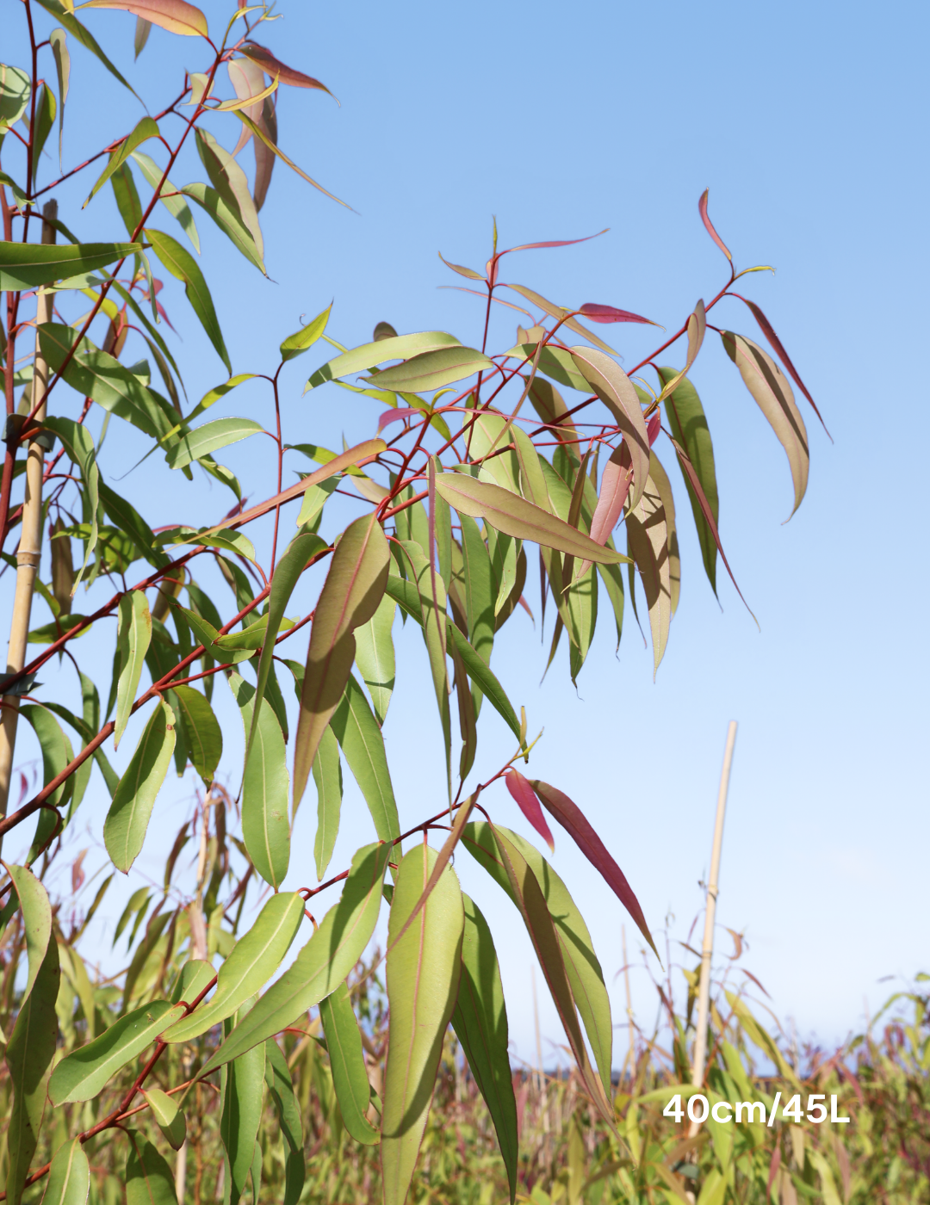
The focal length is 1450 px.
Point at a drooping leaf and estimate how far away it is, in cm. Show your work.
Pixel: (336, 633)
Endpoints: (294, 797), (372, 515)
Size in pixels = √((372 − 294)² + (797 − 515)²) = 293 px
Actual size ≈ 13.0 cm
Distance from the camera = focal length × actual size / size in pixels = 1450 × 13.0 / 293 = 64.3 cm
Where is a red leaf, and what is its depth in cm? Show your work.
Pixel: (592, 851)
Endpoints: (538, 780), (658, 955)
Size in pixels = √((658 − 538)² + (955 − 780)²) = 212 px
Actual size ≈ 10.4 cm
Distance from the camera = focal length × actual size / size in pixels = 1450 × 10.4 / 212 = 71.1 cm
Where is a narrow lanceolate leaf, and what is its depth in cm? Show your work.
Pixel: (543, 949)
Endpoints: (490, 824), (613, 1128)
Size in pixels = √((613 − 490)² + (1128 − 824)²) = 328 px
Actual size ≈ 15.5 cm
Distance from the camera = focal length × actual size / size in pixels = 1450 × 15.5 / 328 = 68.5 cm
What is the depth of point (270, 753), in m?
0.798
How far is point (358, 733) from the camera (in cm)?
80.3
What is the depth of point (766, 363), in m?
0.811
